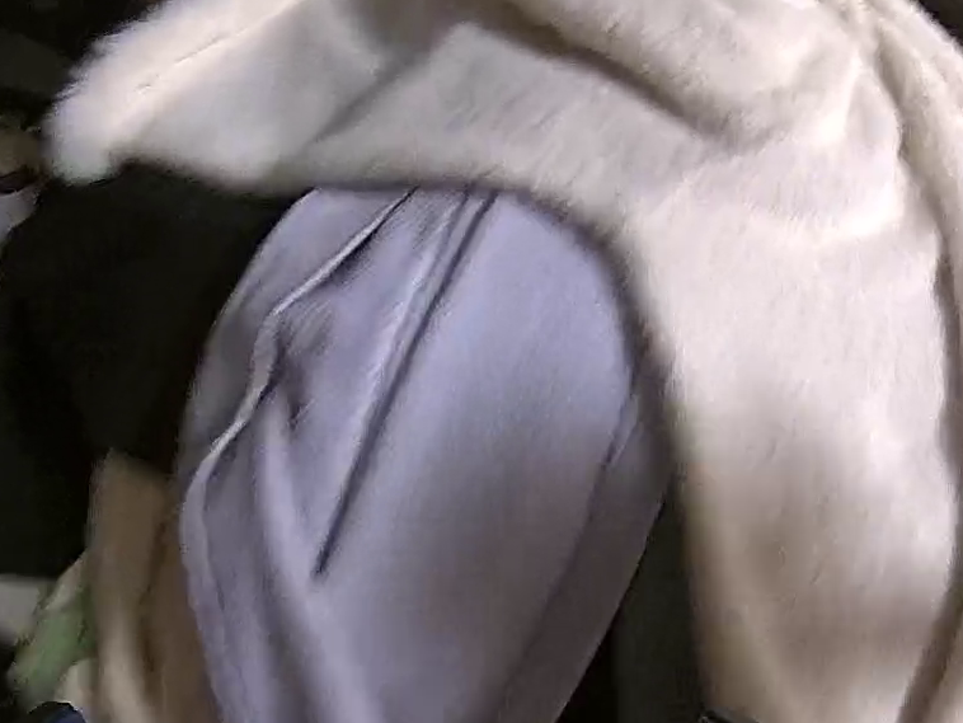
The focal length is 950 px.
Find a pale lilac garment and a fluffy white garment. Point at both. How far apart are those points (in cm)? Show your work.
Pale lilac garment: pixel (421, 460), depth ~ 28.9 cm
Fluffy white garment: pixel (943, 466), depth ~ 26.9 cm
Gap across the image ~ 17.1 cm
Depth gap = 28.9 - 26.9 = 2.0 cm
Straight-line distance = sqrt(gap across the image**2 + depth gap**2) = sqrt(17.1**2 + 2.0**2) = 17.2 cm
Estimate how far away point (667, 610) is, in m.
0.289
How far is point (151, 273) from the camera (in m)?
0.417
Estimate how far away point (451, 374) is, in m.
0.287
